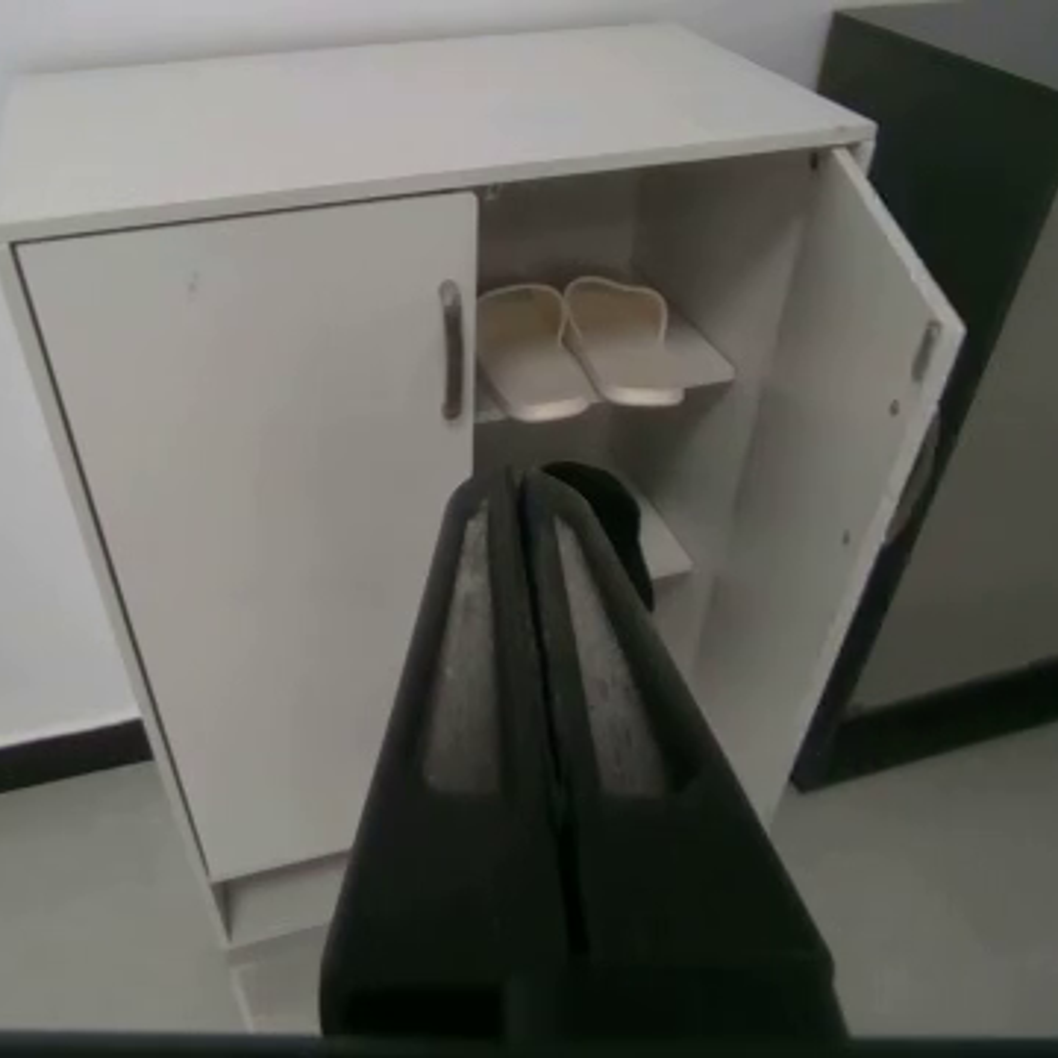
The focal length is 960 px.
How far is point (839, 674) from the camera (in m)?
1.092
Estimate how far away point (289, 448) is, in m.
0.680
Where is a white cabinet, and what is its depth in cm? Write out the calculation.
Position in the image: (383, 133)
Edges: (82, 524), (946, 309)
Size in the image = sqrt((946 - 82)^2 + (524 - 309)^2) = 890 px
True size ≈ 60.5 cm
Distance from the camera = focal length * true size / size in the image = 960 * 60.5 / 890 = 65.3 cm
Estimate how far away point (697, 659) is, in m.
1.025
